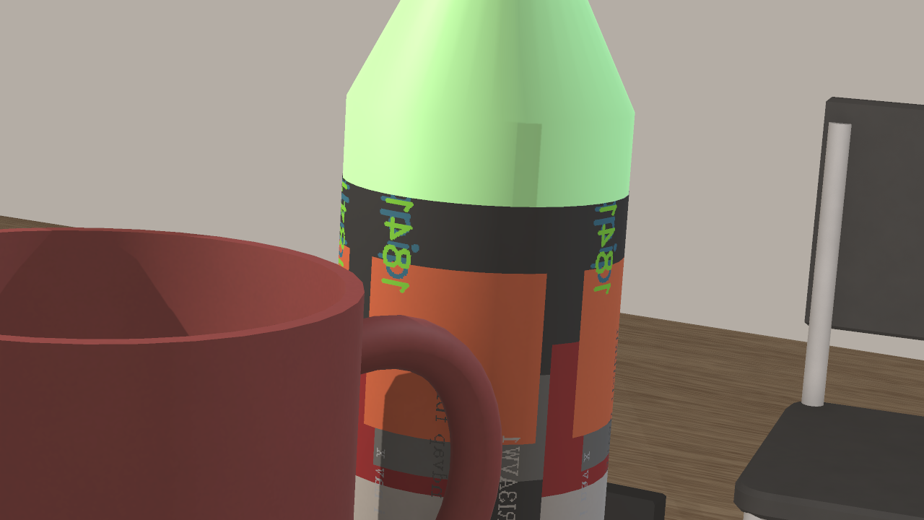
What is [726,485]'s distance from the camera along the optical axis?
133.88 inches

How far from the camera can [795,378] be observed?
424.1 cm

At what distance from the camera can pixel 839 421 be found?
7.184 ft

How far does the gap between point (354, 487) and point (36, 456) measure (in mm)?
64

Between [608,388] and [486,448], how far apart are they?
0.038 meters

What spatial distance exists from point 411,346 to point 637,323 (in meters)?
4.434

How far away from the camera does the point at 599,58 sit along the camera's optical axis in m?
0.348

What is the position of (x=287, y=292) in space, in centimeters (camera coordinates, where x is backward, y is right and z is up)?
(-32.4, -3.2, -0.6)

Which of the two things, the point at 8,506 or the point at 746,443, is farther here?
the point at 746,443

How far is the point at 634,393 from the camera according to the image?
402.6 cm

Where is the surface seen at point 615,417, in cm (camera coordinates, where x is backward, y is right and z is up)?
(-381.9, 33.0, -33.9)

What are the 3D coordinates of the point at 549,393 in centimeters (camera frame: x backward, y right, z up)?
(-34.7, 1.7, -2.6)

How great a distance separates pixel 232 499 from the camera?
26.4 cm

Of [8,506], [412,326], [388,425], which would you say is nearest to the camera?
[8,506]

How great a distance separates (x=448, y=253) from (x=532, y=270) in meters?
0.016

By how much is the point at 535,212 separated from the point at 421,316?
30mm

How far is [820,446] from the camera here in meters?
2.078

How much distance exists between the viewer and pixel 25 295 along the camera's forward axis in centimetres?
33.2

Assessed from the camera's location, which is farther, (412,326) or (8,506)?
(412,326)

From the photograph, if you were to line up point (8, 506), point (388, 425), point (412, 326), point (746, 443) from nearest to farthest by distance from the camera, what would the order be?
point (8, 506), point (412, 326), point (388, 425), point (746, 443)

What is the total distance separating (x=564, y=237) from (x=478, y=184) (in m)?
0.020

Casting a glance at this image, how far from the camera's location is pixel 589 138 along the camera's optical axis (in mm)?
340

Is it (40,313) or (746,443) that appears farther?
(746,443)
